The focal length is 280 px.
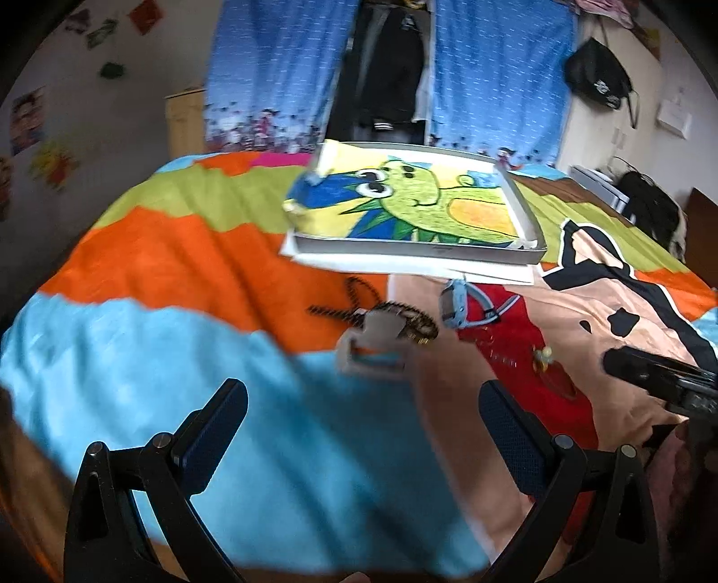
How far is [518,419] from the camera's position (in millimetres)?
73

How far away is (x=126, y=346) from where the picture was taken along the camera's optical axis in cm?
18.8

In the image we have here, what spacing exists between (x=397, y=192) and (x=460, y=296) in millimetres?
212

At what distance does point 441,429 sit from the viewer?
7.87 inches

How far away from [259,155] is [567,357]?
699 mm

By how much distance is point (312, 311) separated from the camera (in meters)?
0.263

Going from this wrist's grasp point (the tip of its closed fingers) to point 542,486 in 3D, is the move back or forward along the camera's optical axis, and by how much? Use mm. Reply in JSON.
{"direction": "back", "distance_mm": 80}

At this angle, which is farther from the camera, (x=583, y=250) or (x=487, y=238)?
(x=583, y=250)

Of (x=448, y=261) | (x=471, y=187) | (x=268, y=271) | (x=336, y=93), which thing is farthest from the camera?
(x=336, y=93)

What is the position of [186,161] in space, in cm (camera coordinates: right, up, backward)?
(-42.6, 34.4, -51.3)

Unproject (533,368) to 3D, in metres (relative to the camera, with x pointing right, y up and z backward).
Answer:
(0.183, -0.070, -0.244)

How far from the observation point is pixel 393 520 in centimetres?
14.3

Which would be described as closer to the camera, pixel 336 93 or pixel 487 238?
pixel 487 238

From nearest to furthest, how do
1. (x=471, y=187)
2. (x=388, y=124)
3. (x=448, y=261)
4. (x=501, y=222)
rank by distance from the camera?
(x=448, y=261) → (x=501, y=222) → (x=471, y=187) → (x=388, y=124)

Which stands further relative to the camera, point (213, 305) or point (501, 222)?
point (501, 222)

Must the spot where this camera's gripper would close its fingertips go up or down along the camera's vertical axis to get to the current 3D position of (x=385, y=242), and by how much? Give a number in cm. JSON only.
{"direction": "up", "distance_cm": 10.4}

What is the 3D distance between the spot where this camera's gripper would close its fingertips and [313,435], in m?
0.084

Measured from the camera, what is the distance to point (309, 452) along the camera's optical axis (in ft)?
0.557

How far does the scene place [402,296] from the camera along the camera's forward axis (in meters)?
0.327

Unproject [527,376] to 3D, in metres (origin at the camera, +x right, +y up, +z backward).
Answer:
(0.169, -0.076, -0.235)

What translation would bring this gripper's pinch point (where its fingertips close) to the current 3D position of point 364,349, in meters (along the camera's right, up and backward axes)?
(0.003, -0.006, -0.107)

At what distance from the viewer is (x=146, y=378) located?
0.171 meters

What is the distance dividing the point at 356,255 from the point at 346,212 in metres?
0.084

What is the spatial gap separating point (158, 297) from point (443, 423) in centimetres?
30.6

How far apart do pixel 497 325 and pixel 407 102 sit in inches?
45.00

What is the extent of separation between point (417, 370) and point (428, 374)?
0.011 m

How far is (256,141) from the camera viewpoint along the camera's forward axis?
1.025 m
